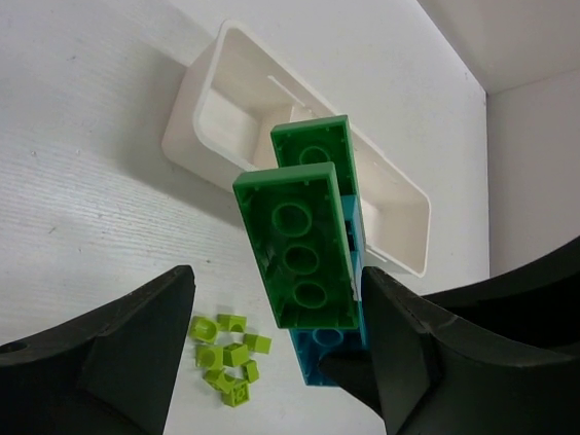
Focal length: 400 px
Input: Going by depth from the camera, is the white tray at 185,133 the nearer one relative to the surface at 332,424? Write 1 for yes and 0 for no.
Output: 1
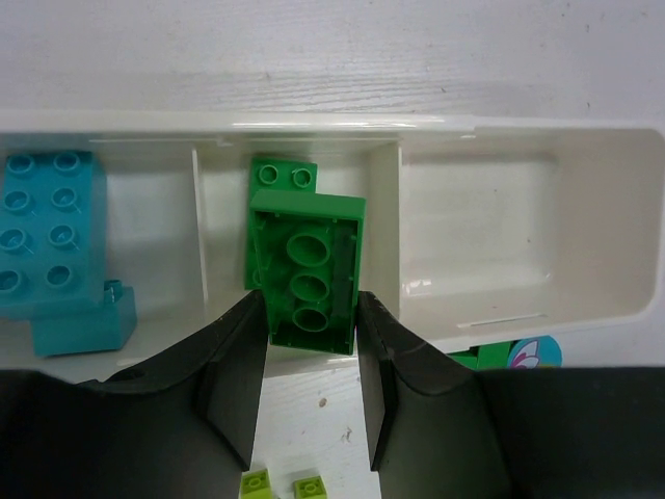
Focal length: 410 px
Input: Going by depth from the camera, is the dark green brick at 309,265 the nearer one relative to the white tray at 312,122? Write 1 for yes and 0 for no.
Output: 1
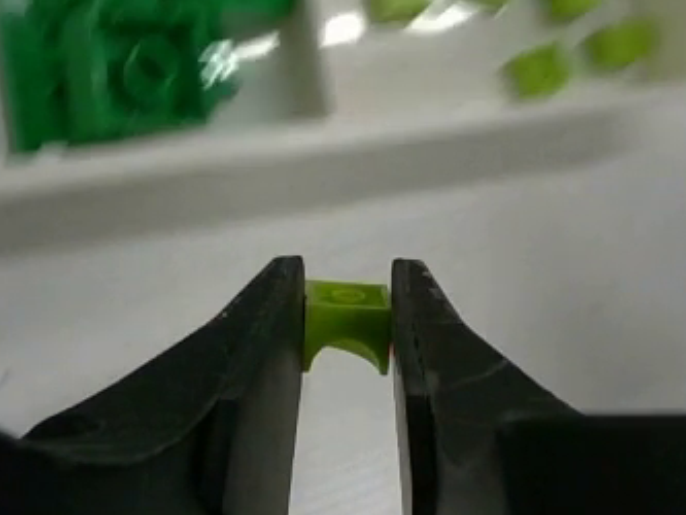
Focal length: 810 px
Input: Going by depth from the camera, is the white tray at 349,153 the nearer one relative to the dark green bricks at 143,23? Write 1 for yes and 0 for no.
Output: 0
